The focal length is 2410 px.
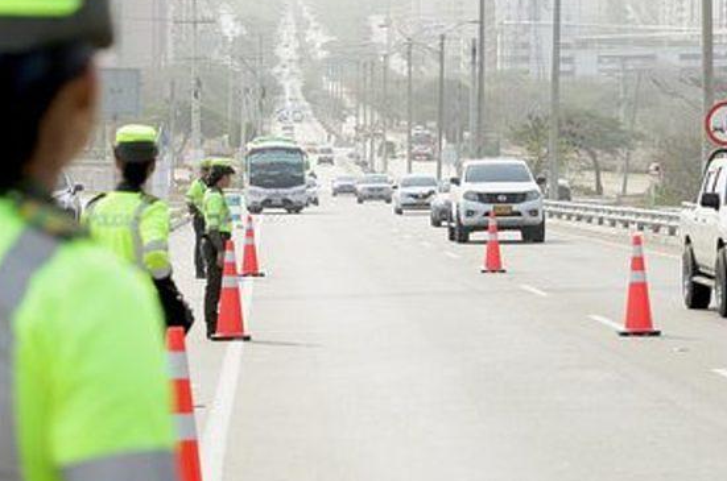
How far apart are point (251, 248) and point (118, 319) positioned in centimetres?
3215

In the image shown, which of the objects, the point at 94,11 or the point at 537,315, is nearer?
the point at 94,11

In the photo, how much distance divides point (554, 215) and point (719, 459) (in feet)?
176

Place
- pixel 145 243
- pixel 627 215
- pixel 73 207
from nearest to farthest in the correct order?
pixel 145 243
pixel 73 207
pixel 627 215

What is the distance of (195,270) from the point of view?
114 ft

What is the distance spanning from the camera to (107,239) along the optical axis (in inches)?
499

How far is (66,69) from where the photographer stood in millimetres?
3072

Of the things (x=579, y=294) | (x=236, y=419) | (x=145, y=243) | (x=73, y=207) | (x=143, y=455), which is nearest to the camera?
(x=143, y=455)

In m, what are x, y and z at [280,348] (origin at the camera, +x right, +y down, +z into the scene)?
(-0.73, 0.95, 21.19)

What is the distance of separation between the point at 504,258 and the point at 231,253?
19.5 metres

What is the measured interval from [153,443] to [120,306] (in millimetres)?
174

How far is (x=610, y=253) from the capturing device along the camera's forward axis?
141 feet

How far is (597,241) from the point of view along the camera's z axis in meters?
50.0

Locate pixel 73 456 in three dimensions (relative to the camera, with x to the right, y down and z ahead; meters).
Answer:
(-0.35, 0.26, 2.87)

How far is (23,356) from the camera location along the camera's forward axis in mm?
2901

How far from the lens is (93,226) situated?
1295 centimetres

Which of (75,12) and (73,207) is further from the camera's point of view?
(73,207)

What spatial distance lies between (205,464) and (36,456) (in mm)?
10199

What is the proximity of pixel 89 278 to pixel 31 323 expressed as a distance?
9 cm

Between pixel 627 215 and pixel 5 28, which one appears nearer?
pixel 5 28

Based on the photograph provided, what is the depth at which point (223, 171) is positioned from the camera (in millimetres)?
23331

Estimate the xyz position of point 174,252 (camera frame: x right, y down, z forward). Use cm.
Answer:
(-355, 22, 4548)

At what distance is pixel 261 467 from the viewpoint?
12.9 meters
